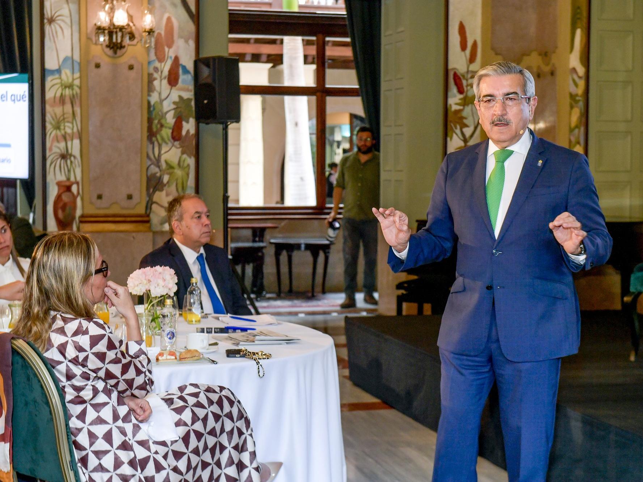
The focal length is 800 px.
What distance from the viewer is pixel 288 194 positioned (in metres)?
10.6

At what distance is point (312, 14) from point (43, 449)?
8.87 m

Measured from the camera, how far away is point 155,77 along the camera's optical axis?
745cm

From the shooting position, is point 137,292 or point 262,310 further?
point 262,310

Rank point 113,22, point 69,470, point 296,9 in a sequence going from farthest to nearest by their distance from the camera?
1. point 296,9
2. point 113,22
3. point 69,470

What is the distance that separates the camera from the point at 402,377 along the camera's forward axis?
4806 mm

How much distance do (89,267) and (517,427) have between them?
4.57 ft

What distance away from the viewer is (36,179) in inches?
302

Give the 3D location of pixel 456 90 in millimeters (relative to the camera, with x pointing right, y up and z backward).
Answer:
(1300, 1455, -7709)

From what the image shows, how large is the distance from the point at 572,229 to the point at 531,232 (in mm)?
236

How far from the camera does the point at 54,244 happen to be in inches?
91.5

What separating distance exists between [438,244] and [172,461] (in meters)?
1.11

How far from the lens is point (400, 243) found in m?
2.53

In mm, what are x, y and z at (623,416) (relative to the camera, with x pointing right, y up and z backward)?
(1248, -724, -3297)

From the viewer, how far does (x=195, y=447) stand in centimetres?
238

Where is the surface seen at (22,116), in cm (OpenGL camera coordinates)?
(-203, 85, -548)

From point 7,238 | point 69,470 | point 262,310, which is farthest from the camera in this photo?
point 262,310

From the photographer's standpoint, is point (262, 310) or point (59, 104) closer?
point (59, 104)

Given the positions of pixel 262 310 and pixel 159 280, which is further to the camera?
pixel 262 310

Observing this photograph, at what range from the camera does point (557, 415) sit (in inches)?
137

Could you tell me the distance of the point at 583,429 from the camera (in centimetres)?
328

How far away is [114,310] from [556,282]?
83.7 inches

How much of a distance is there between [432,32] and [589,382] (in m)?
4.70
